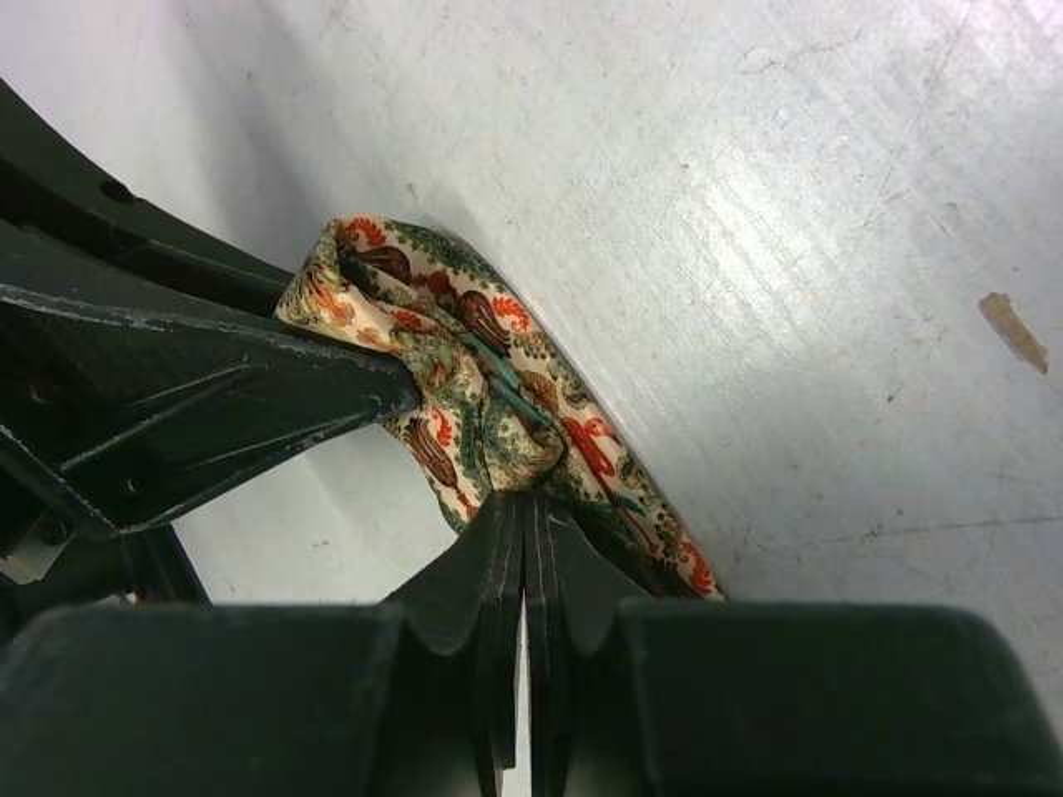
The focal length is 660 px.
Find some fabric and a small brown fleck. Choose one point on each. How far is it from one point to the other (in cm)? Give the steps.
Fabric: at (507, 419), depth ≈ 13.7 cm
Small brown fleck: at (999, 311), depth ≈ 8.9 cm
Gap across the image ≈ 7.1 cm
Depth gap = 13.7 - 8.9 = 4.8 cm
Total distance = sqrt(gap across the image^2 + depth gap^2) = sqrt(7.1^2 + 4.8^2) = 8.6 cm
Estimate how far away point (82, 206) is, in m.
0.14
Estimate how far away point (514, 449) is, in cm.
13.4
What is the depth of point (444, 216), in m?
0.15
